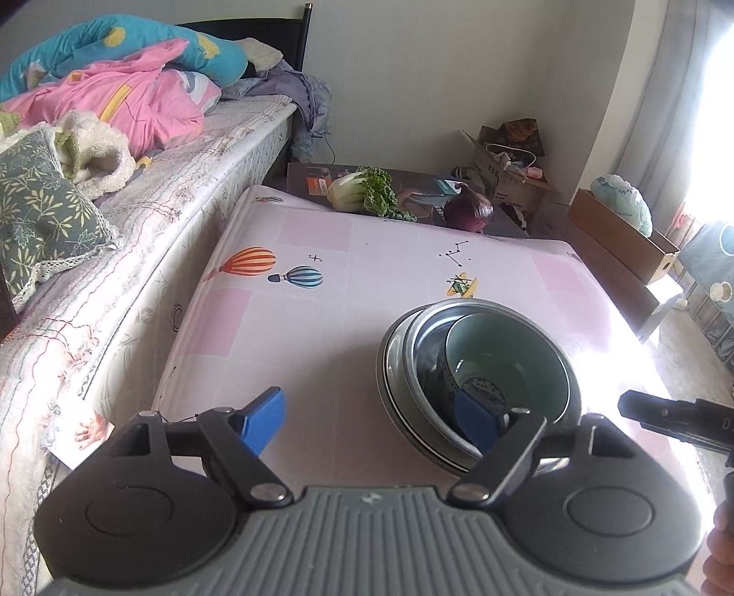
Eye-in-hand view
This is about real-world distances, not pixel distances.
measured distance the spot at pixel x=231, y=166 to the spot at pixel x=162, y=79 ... 358 mm
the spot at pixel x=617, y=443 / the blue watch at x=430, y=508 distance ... blue watch not visible
